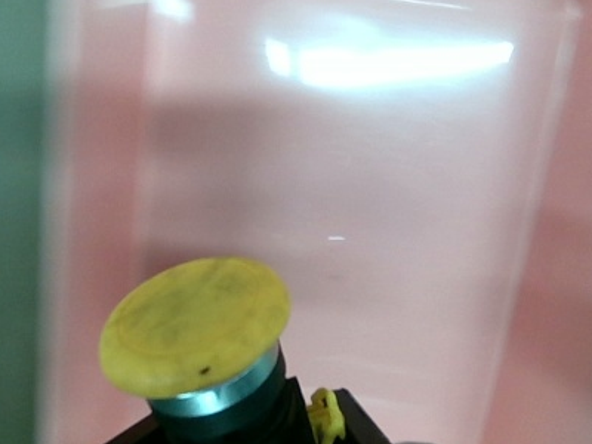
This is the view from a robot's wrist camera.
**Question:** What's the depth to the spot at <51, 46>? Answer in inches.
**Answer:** 11.7

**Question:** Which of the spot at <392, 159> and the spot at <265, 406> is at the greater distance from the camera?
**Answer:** spot at <392, 159>

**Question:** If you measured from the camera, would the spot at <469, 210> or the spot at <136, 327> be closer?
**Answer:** spot at <136, 327>

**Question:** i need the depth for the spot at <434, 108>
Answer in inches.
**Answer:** 12.1

